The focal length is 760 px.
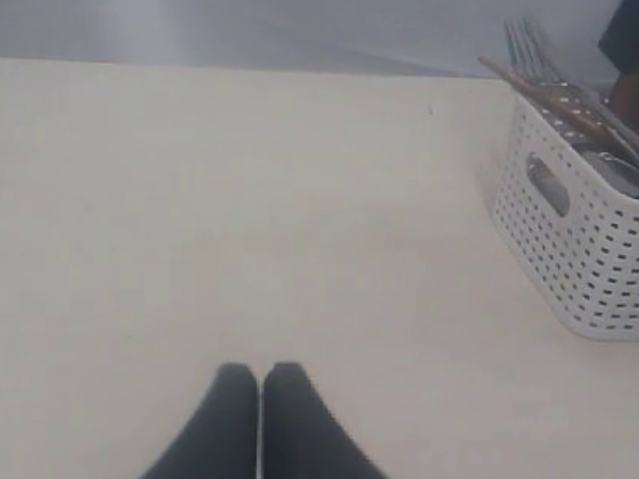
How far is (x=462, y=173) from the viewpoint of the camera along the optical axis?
0.557 meters

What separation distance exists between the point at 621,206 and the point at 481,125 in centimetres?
27.0

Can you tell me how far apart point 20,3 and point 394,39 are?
1.126ft

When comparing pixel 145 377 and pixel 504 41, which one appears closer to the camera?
pixel 145 377

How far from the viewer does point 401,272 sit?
45.1cm

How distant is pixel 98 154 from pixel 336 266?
0.194 m

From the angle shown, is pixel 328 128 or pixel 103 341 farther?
pixel 328 128

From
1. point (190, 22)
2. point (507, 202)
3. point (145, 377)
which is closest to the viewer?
point (145, 377)

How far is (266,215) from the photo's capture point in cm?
48.4

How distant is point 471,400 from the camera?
1.229ft

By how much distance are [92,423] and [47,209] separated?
0.176 metres

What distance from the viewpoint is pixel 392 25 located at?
28.12 inches

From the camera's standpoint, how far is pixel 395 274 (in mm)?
449

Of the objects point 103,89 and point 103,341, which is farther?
point 103,89

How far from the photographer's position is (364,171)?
1.777 ft

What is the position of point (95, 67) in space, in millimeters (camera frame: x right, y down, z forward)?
(-189, -145, 636)

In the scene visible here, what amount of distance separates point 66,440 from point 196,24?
473mm

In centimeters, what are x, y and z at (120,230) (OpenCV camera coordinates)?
(-12.0, -0.5, 45.4)

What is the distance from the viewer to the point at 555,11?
2.378 ft

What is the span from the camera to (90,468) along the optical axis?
318mm

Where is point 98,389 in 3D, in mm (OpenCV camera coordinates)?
(-103, 70, 353)

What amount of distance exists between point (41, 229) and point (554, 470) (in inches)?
12.04

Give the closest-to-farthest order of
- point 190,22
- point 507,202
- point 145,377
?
point 145,377 < point 507,202 < point 190,22
